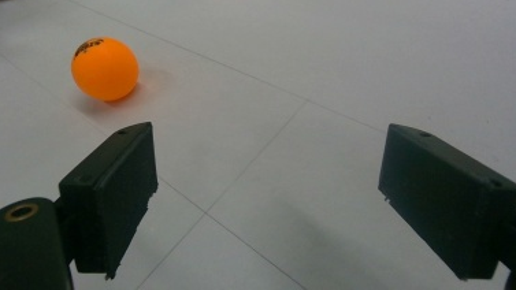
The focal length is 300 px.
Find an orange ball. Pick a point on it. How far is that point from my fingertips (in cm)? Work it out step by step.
Where the fingertips would meet: pixel (263, 148), depth ≈ 11.2 cm
Orange ball: pixel (104, 63), depth ≈ 17.2 cm
Ahead = object depth − fingertip depth = 17.2 − 11.2 = 6.0 cm
Right of the fingertips ≈ -8.7 cm
Down from the fingertips ≈ -4.5 cm
Distance = √(ahead² + right² + down²) = √(6.0² + (-8.7)² + (-4.5)²) = 11.5 cm
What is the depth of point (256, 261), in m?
0.122
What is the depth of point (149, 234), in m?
0.134
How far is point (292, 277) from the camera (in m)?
0.117
